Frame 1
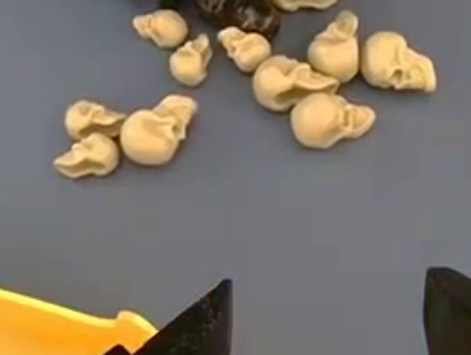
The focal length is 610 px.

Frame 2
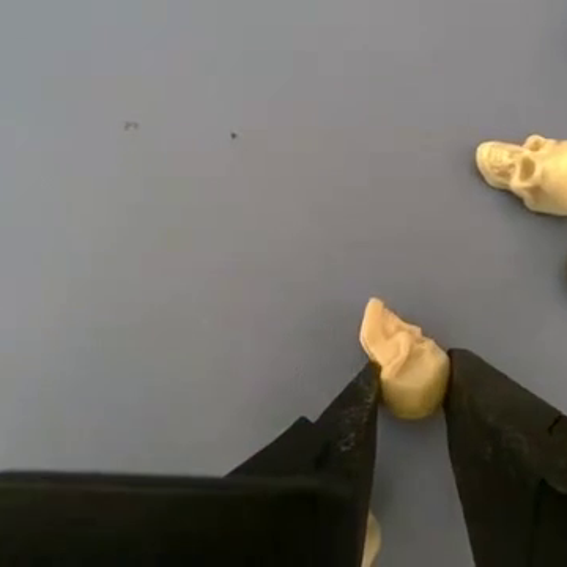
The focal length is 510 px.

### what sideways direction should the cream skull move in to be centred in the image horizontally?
left

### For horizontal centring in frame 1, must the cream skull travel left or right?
left

